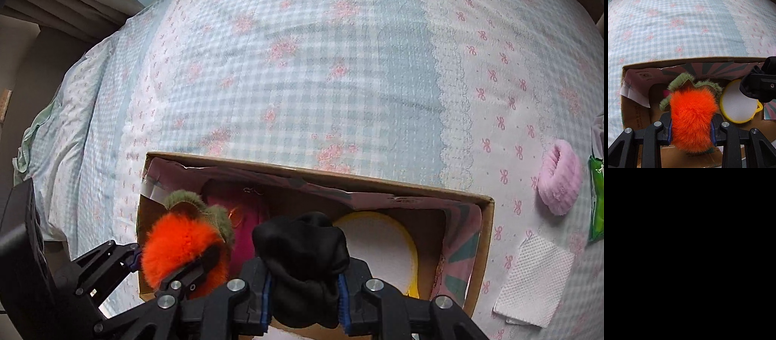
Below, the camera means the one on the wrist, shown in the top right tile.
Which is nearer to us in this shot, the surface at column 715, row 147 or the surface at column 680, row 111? the surface at column 680, row 111
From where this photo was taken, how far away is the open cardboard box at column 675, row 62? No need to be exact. 145 millimeters
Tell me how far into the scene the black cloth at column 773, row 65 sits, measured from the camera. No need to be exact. 81 millimeters
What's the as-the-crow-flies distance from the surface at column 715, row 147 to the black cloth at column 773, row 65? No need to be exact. 169 millimeters
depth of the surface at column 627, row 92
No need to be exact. 136 millimeters
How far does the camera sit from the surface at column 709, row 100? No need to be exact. 99 millimeters
